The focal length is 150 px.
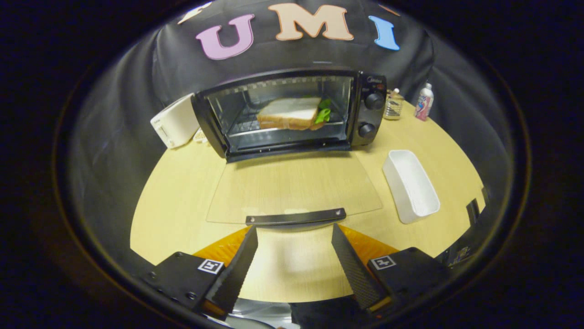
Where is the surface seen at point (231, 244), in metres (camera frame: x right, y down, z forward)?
(-0.052, 0.068, 0.098)

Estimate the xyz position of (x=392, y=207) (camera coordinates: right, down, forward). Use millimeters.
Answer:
(165, 72, 210)

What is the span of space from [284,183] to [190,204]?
0.664 ft

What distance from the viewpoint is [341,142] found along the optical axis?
0.293 metres

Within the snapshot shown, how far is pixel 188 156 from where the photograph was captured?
36.4 cm

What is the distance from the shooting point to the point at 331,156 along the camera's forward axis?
310mm

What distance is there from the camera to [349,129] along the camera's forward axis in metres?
0.266

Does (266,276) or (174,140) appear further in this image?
(174,140)

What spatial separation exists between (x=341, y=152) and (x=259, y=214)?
224mm

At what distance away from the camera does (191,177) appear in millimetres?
299

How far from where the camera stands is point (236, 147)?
30.6 cm

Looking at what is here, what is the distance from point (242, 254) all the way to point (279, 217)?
0.114 metres

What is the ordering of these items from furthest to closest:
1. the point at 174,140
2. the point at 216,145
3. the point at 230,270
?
the point at 174,140, the point at 216,145, the point at 230,270

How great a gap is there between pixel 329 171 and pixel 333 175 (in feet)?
0.046

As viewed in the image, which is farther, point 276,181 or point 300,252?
point 276,181

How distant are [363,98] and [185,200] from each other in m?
0.413

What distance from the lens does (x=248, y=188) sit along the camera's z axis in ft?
0.875

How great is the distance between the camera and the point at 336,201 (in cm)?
23.3

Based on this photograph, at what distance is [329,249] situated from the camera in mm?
176

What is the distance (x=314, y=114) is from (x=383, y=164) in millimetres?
174

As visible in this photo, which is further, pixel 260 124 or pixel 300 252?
pixel 260 124

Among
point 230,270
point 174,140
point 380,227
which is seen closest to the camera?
point 230,270

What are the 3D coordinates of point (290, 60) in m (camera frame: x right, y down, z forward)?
(-0.022, -0.562, 0.484)
